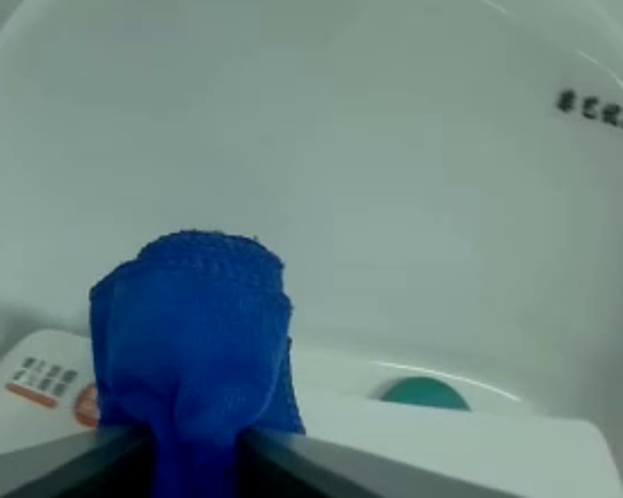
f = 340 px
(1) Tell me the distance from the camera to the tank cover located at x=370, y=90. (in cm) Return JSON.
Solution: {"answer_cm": 13.2}
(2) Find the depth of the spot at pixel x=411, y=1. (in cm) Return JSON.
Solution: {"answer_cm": 12.0}
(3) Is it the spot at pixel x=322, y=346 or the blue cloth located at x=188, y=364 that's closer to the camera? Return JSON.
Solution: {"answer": "blue cloth located at x=188, y=364"}
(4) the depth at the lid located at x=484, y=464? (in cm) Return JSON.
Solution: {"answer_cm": 13.1}
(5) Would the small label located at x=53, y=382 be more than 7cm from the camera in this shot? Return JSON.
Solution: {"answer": true}
